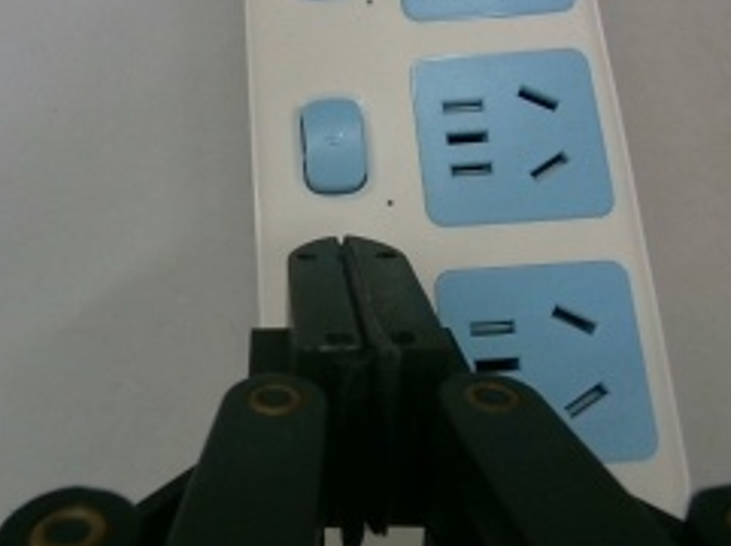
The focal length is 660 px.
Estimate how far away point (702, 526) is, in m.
0.06
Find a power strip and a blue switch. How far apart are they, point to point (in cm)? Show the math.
Power strip: at (441, 147), depth: about 12.5 cm
Blue switch: at (335, 153), depth: about 12.5 cm
Difference in the image plane: about 2.0 cm
Depth difference = 12.5 - 12.5 = 0.0 cm
Straight-line distance = sqrt(difference in the image plane^2 + depth difference^2) = sqrt(2.0^2 + 0.0^2) = 2.0 cm
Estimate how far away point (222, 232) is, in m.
0.15
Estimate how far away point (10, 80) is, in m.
0.17
